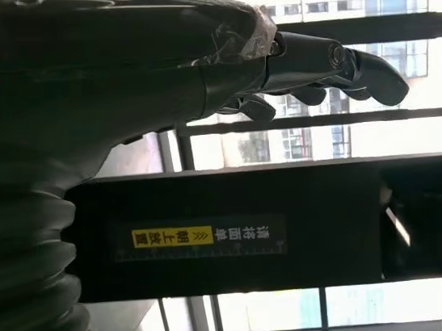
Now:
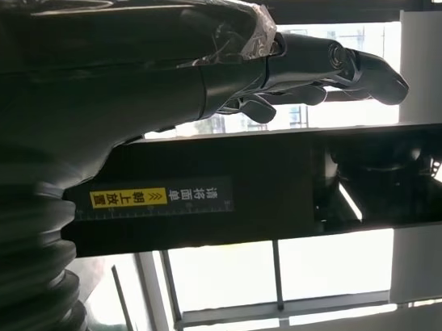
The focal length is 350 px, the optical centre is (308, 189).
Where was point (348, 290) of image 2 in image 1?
[397, 318]
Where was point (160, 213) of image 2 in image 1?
[206, 254]
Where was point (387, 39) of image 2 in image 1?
[432, 56]
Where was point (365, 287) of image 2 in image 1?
[415, 316]
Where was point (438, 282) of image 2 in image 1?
out of view
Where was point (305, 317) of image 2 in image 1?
out of view
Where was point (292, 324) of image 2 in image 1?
out of view
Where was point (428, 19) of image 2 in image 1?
out of view
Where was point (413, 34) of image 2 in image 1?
out of view
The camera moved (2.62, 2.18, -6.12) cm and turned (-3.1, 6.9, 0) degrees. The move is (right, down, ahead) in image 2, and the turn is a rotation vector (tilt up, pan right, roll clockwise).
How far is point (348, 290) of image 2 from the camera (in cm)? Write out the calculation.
In image 1: (397, 318)
Lens distortion: small
With the camera's turn undone = (397, 318) rotated by (3.1, -6.9, 0) degrees = (352, 294)
Shift in x = 352 - 348 = 4 px, too small to triangulate
Depth ≈ 285.0 cm
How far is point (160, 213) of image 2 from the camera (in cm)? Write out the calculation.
In image 1: (206, 254)
Lens distortion: small
With the camera's turn undone = (206, 254) rotated by (3.1, -6.9, 0) degrees = (159, 237)
Shift in y = 237 - 213 = 24 px
Pixels from centre = 237 - 189 = 48 px
Depth = (focal length * move down - pixels from centre * move ahead) / shift = (350 * 2.18 - 48 * (-6.12)) / 24 = (763 - (-293.76)) / 24 = 1056.76 / 24 = 44.0 cm
